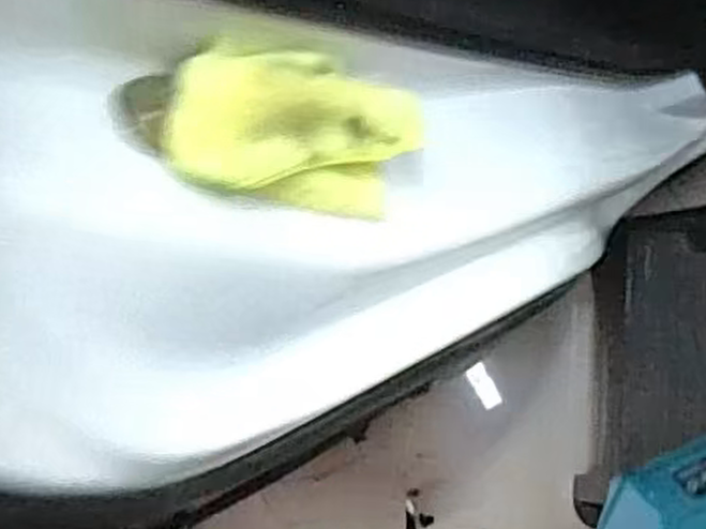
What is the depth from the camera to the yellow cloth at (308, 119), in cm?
40.2
